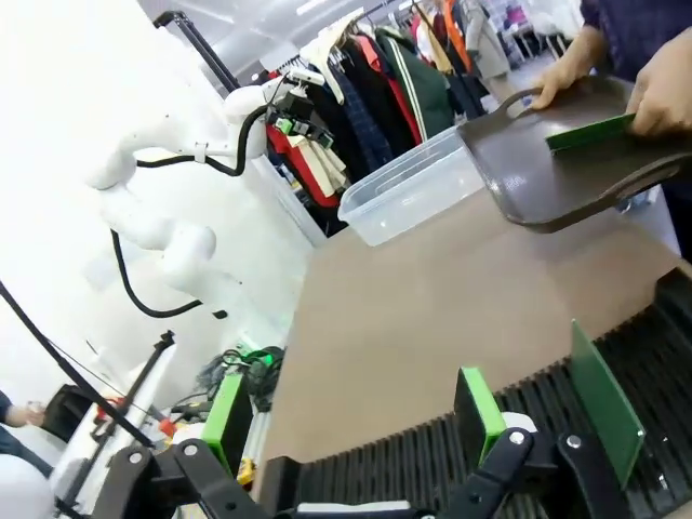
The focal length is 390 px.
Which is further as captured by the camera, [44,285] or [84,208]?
[44,285]

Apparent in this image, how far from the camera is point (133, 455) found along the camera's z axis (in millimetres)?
87

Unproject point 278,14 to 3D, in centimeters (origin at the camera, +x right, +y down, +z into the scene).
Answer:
(-82.1, -303.4, 391.2)

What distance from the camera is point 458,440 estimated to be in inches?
12.94

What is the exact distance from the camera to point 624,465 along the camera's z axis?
0.196 m

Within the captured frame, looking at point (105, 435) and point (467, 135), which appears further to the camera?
point (105, 435)

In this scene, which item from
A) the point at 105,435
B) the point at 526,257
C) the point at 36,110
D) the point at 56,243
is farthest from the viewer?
the point at 56,243

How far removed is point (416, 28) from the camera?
353.5 centimetres

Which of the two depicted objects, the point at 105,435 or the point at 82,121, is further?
the point at 82,121

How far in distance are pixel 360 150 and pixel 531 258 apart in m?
1.555

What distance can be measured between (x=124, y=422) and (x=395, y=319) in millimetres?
669

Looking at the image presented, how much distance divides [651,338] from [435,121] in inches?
65.10

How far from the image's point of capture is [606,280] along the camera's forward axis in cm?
37.9

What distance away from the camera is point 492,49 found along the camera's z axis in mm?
2654

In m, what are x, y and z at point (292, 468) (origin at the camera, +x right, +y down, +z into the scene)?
(-0.061, 0.223, 0.396)

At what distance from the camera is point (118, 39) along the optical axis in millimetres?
1565

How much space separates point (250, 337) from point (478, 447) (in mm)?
974

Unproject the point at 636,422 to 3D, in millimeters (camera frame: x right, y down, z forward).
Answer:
(174, 92, 176)

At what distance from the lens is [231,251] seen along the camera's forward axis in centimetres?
207.6

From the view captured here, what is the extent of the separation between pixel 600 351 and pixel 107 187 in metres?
1.045

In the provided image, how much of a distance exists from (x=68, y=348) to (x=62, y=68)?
1.949m

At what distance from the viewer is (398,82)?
1706mm

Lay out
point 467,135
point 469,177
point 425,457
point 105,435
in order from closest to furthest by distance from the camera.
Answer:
point 425,457 → point 467,135 → point 469,177 → point 105,435
